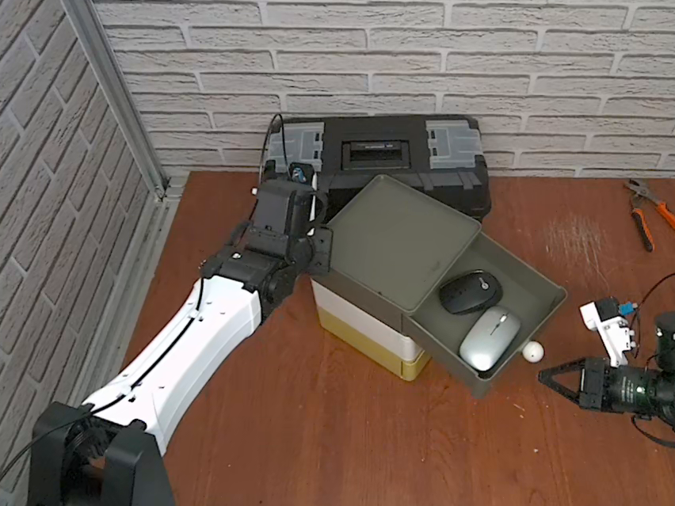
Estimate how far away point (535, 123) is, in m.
1.155
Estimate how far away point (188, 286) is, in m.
1.074
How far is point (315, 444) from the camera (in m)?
0.884
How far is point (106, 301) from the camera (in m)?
1.083
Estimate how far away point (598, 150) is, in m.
1.206
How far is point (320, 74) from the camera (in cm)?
106.8
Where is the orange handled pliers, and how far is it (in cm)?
(638, 205), 119.7 cm
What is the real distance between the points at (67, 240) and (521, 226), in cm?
82.5
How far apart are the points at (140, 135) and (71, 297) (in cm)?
36.0
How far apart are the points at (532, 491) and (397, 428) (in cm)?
22.0
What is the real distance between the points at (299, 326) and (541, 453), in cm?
45.5
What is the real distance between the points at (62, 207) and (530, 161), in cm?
88.2
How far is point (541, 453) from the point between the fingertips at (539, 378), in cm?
16.4
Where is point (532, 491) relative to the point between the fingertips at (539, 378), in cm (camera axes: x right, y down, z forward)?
0.3, 17.9, 5.4
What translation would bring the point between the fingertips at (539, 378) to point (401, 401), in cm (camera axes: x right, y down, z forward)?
-19.0, 7.2, 14.0
